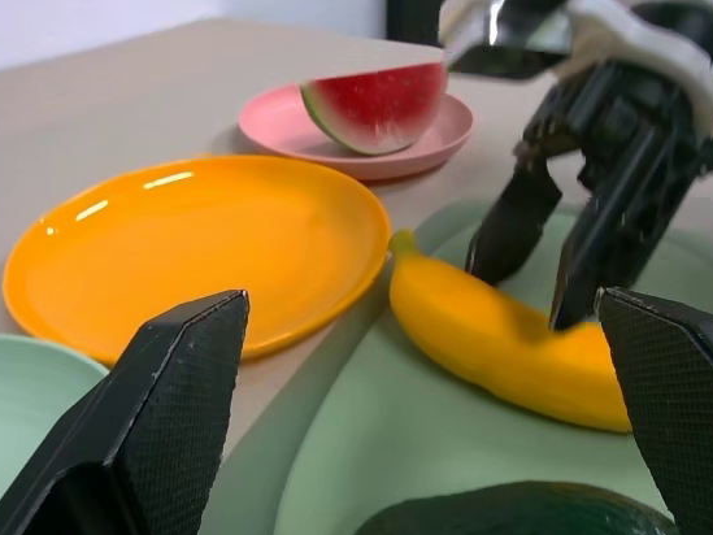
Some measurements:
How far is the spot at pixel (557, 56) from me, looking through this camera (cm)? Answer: 19.0 cm.
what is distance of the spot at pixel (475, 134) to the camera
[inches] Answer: 17.2 in.
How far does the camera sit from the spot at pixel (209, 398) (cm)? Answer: 8.1 cm.
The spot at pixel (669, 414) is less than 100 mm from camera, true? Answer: Yep.
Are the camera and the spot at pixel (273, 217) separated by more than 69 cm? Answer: Nope.
